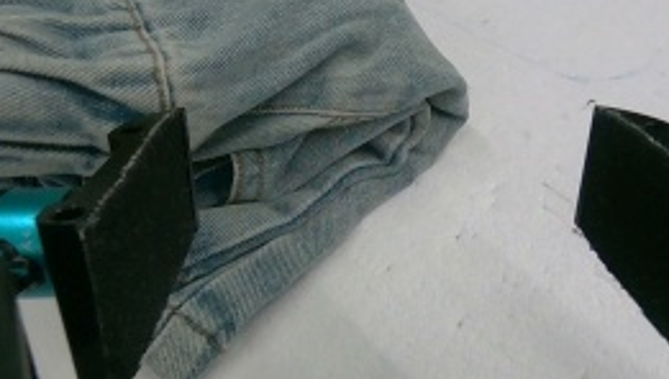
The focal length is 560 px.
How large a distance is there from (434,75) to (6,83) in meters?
0.131

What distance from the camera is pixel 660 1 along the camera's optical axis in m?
0.295

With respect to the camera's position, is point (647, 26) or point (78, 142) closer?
point (78, 142)

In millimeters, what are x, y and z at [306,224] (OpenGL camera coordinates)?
(-9, -11, -184)

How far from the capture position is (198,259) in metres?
0.166

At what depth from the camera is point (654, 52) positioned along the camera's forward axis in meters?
0.265

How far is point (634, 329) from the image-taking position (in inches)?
6.71

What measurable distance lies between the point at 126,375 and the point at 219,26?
0.386ft

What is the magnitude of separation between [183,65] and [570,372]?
143mm

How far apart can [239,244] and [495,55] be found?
0.535 ft

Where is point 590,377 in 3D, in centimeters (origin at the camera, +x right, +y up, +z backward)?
(7.4, -5.4, -16.1)

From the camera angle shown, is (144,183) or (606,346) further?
(606,346)

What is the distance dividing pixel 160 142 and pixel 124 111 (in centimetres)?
6.2

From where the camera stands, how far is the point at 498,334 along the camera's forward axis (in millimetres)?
170

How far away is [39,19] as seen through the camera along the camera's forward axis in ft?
0.500

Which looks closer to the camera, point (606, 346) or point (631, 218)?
point (631, 218)

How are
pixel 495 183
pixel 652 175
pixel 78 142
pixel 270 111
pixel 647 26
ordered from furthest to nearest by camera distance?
pixel 647 26 → pixel 495 183 → pixel 270 111 → pixel 78 142 → pixel 652 175

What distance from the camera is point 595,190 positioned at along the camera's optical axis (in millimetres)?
110

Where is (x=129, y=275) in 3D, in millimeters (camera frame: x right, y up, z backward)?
(-31, -13, -85)

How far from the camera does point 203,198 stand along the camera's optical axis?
0.188 meters

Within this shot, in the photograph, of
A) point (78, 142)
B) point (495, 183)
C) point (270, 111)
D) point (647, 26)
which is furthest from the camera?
point (647, 26)

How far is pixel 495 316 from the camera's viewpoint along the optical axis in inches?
6.86

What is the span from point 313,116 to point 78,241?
0.114 metres
